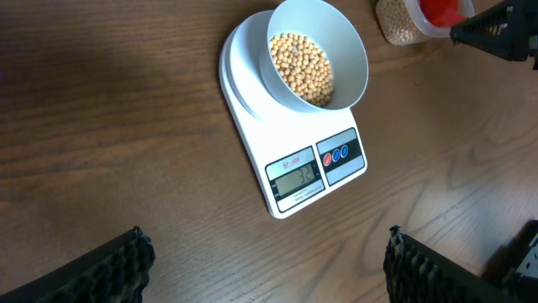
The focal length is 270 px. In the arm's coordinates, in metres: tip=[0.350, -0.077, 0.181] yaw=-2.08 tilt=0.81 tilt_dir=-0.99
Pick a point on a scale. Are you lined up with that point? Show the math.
Scale: pixel (303, 146)
Where the gripper would land if it went straight down: (183, 229)
Gap right in the picture ≈ 0.122 m
Gap up in the picture ≈ 0.092 m
Picture right, in the arm's axes = (cos(yaw), sin(yaw)) = (cos(-2.08), sin(-2.08)) = (-0.487, -0.873)
Picture up, in the arm's axes = (-sin(yaw), cos(yaw)) = (0.873, -0.487)
Move = gap right * picture right + gap up * picture up = 0.122 * (-0.487, -0.873) + 0.092 * (0.873, -0.487) = (0.021, -0.151) m
Goal = tip + move = (0.350, -0.077) + (0.021, -0.151) = (0.371, -0.228) m
Length of the move = sqrt(0.021^2 + (-0.151)^2) = 0.152 m
Lined up (within 0.02 m)? 0.152 >= 0.02, so no
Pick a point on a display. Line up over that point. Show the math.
Display: pixel (299, 177)
Where the gripper would land if it went straight down: (183, 229)
Gap right in the picture ≈ 0.119 m
Gap up in the picture ≈ 0.057 m
Picture right, in the arm's axes = (cos(yaw), sin(yaw)) = (cos(-2.08), sin(-2.08)) = (-0.487, -0.873)
Picture up, in the arm's axes = (-sin(yaw), cos(yaw)) = (0.873, -0.487)
Move = gap right * picture right + gap up * picture up = 0.119 * (-0.487, -0.873) + 0.057 * (0.873, -0.487) = (-0.008, -0.132) m
Goal = tip + move = (0.350, -0.077) + (-0.008, -0.132) = (0.342, -0.209) m
Length of the move = sqrt((-0.008)^2 + (-0.132)^2) = 0.132 m
Lined up before the move (within 0.02 m)? 0.132 >= 0.02, so no
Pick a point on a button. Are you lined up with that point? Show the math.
Button: pixel (345, 150)
Where the gripper would land if it went straight down: (183, 229)
Gap right in the picture ≈ 0.186 m
Gap up in the picture ≈ 0.096 m
Picture right, in the arm's axes = (cos(yaw), sin(yaw)) = (cos(-2.08), sin(-2.08)) = (-0.487, -0.873)
Picture up, in the arm's axes = (-sin(yaw), cos(yaw)) = (0.873, -0.487)
Move = gap right * picture right + gap up * picture up = 0.186 * (-0.487, -0.873) + 0.096 * (0.873, -0.487) = (-0.007, -0.209) m
Goal = tip + move = (0.350, -0.077) + (-0.007, -0.209) = (0.343, -0.286) m
Length of the move = sqrt((-0.007)^2 + (-0.209)^2) = 0.209 m
Lined up (within 0.02 m)? 0.209 >= 0.02, so no
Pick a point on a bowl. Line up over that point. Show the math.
Bowl: pixel (308, 18)
Where the gripper would land if it went straight down: (183, 229)
Gap right in the picture ≈ 0.101 m
Gap up in the picture ≈ 0.220 m
Picture right, in the arm's axes = (cos(yaw), sin(yaw)) = (cos(-2.08), sin(-2.08)) = (-0.487, -0.873)
Picture up, in the arm's axes = (-sin(yaw), cos(yaw)) = (0.873, -0.487)
Move = gap right * picture right + gap up * picture up = 0.101 * (-0.487, -0.873) + 0.220 * (0.873, -0.487) = (0.143, -0.195) m
Goal = tip + move = (0.350, -0.077) + (0.143, -0.195) = (0.493, -0.272) m
Length of the move = sqrt(0.143^2 + (-0.195)^2) = 0.242 m
Lined up before the move (within 0.02 m)? 0.242 >= 0.02, so no
